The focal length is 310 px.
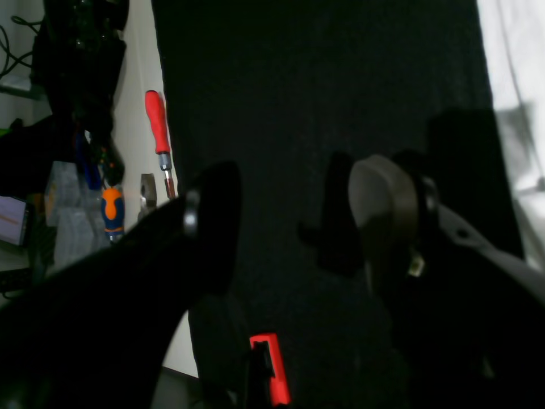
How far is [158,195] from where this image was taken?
1.417 ft

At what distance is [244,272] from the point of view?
0.944ft

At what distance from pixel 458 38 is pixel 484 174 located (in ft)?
0.220

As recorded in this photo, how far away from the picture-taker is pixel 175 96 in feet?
1.257

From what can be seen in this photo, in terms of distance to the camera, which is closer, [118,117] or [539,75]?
[539,75]

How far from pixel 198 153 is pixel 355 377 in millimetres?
260

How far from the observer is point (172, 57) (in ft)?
1.274

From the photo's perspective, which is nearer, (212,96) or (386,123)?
(386,123)

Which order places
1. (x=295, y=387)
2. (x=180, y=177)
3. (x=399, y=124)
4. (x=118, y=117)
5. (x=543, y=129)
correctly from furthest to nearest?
(x=118, y=117), (x=180, y=177), (x=295, y=387), (x=399, y=124), (x=543, y=129)

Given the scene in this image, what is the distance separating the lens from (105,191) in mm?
527

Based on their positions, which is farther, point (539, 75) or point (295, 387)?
point (295, 387)

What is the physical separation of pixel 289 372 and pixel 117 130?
0.472 m

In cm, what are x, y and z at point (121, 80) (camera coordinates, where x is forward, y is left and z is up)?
(52.3, 23.8, 19.6)

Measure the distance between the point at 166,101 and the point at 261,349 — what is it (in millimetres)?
311

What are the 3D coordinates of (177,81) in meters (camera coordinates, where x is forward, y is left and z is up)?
(0.380, 0.109, 0.144)

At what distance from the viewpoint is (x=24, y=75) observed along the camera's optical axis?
93.1 cm

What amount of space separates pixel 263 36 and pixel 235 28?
0.046 m

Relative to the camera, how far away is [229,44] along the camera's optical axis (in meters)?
0.295

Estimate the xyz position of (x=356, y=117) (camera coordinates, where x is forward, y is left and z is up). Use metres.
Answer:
(0.186, -0.052, 0.054)

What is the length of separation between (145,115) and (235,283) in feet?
0.953

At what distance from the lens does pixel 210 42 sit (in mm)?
320

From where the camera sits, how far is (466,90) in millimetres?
137

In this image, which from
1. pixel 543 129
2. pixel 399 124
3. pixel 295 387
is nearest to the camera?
pixel 543 129
